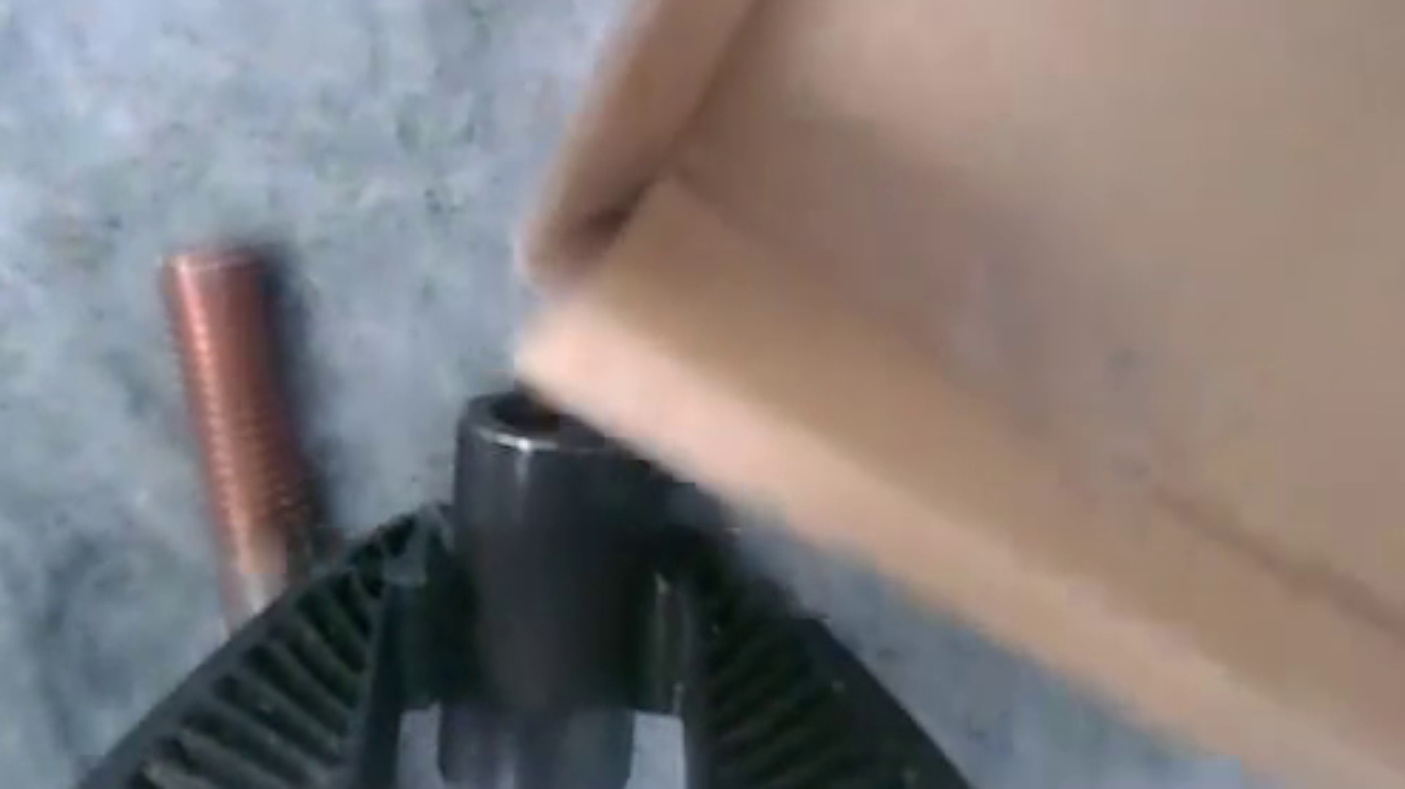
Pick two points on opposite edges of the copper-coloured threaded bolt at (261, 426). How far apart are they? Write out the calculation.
Actual size ≈ 1.1 cm
Endpoints: (198, 440), (301, 419)
Size in the image = √((301 − 198)² + (440 − 419)²) = 105 px
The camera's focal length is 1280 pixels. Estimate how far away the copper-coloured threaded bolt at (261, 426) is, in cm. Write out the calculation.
Depth = focal length × actual size / size in the image = 1280 × 1.1 / 105 = 13.4 cm
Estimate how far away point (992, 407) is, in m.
0.13
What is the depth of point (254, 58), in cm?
12.8
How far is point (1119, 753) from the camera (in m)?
0.13
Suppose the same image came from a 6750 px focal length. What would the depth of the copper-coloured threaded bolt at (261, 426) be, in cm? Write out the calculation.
Depth = focal length × actual size / size in the image = 6750 × 1.1 / 105 = 70.7 cm
